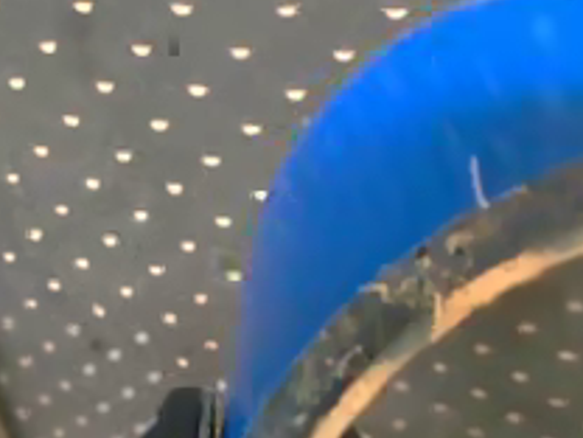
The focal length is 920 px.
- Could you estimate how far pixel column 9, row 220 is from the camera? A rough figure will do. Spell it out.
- Twenty-nine centimetres.
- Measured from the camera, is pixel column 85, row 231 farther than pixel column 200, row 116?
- Yes.
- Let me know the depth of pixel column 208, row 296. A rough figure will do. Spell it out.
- Thirty centimetres.
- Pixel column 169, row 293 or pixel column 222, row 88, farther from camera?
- Pixel column 169, row 293.
